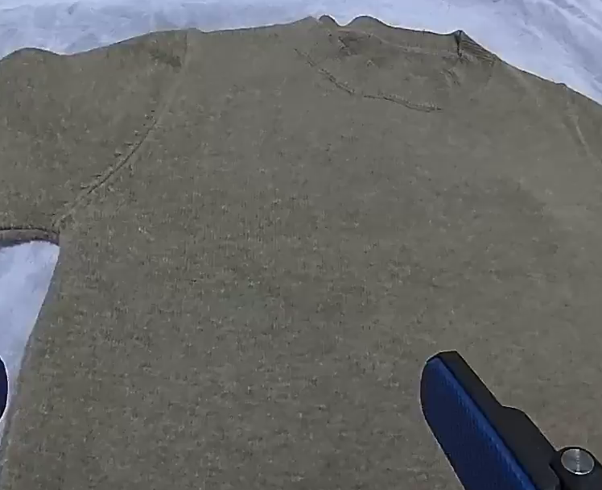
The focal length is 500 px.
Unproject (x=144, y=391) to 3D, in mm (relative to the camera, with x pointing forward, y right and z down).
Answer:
(215, -70, 69)

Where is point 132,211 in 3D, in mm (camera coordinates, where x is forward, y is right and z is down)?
(263, -93, -18)

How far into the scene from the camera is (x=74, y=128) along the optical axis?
0.283 m

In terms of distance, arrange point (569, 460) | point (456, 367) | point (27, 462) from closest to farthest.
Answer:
1. point (569, 460)
2. point (456, 367)
3. point (27, 462)

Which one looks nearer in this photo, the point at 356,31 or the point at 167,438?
the point at 167,438

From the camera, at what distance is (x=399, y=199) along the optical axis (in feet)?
0.963

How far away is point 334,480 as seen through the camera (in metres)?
0.205

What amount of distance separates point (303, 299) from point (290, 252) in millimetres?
28

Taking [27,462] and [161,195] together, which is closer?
[27,462]

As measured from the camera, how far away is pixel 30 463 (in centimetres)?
18.4

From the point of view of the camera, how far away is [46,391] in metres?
0.204

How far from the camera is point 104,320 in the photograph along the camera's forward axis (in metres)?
0.228

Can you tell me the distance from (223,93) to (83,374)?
0.201 meters

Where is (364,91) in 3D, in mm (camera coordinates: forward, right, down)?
(338, 48, -107)

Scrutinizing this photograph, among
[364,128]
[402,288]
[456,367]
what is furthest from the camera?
[364,128]

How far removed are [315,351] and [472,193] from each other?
14.9 cm

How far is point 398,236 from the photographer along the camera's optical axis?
0.279 m

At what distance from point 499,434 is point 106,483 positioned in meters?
0.176

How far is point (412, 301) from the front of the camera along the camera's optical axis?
258 mm

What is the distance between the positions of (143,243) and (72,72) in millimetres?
151

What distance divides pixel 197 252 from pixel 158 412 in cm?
8.6

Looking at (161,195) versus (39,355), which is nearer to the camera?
(39,355)

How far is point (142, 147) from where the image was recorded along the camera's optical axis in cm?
28.6
